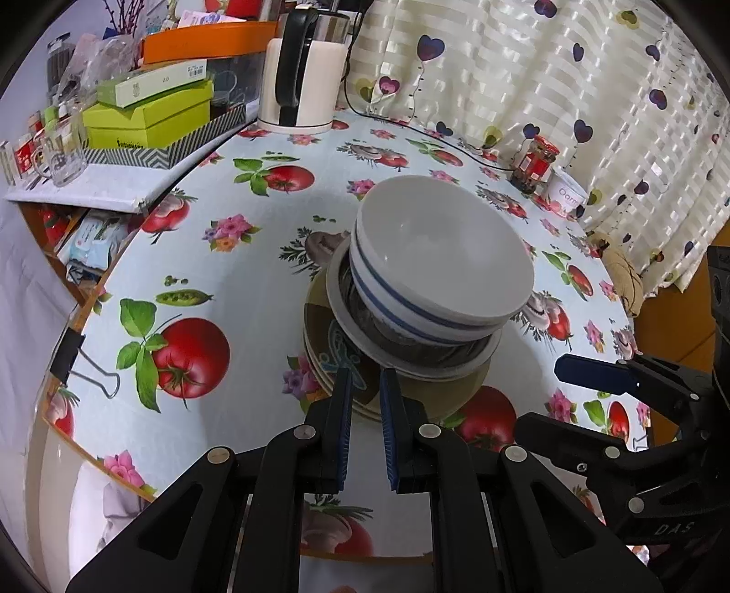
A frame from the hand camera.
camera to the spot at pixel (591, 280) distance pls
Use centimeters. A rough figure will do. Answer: 40 centimeters.
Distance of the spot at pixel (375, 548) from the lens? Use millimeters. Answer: 136 millimeters.
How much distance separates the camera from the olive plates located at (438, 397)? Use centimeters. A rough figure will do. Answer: 17 centimeters.
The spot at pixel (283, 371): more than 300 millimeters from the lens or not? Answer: No.
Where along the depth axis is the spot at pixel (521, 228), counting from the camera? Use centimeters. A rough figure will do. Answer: 41 centimeters.
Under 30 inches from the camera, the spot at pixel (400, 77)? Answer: Yes.
